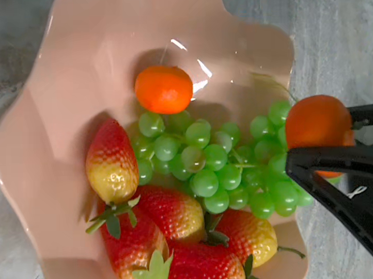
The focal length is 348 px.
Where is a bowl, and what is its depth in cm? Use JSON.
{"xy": [101, 32], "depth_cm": 23.4}
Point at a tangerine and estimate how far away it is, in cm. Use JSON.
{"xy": [314, 118], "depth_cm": 18.4}
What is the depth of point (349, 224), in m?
0.177
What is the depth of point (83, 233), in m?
0.223
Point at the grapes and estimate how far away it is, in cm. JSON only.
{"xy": [213, 161], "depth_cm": 25.1}
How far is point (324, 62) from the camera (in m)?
0.422
